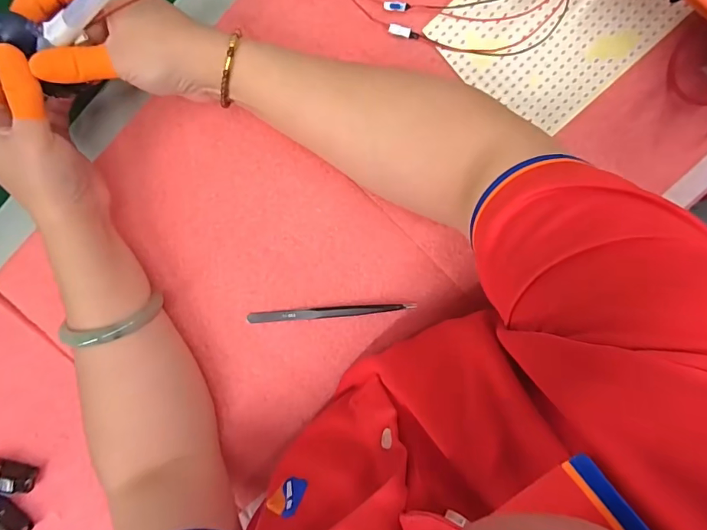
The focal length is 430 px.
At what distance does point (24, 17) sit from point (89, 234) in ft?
0.429

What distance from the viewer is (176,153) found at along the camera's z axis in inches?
13.11

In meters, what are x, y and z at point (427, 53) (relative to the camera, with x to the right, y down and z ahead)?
(0.056, -0.159, 0.320)

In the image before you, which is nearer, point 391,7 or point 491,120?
point 491,120

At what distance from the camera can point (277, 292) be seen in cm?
35.2

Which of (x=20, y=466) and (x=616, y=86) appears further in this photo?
(x=20, y=466)

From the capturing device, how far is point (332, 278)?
0.349 metres

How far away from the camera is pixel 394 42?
31.9 centimetres

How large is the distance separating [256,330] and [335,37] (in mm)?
237

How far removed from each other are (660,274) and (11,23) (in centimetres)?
35.2

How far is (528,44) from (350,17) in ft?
0.440

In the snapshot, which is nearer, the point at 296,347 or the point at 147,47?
the point at 147,47

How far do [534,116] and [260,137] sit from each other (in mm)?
210

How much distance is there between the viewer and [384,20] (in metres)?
0.317

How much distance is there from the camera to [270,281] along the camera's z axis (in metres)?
0.350

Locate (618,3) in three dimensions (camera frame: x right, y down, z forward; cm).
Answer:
(19.4, -19.2, 31.3)

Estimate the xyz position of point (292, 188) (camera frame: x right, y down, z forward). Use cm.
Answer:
(-4.8, -6.0, 33.7)

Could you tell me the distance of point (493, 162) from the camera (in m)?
0.263

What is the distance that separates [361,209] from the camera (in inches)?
13.34

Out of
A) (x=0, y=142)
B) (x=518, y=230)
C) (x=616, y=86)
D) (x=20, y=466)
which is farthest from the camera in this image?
(x=20, y=466)

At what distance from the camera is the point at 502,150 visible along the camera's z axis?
262 millimetres

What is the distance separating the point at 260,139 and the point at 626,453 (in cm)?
29.5

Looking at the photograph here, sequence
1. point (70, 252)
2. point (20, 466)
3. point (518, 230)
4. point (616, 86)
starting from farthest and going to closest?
point (20, 466), point (616, 86), point (70, 252), point (518, 230)
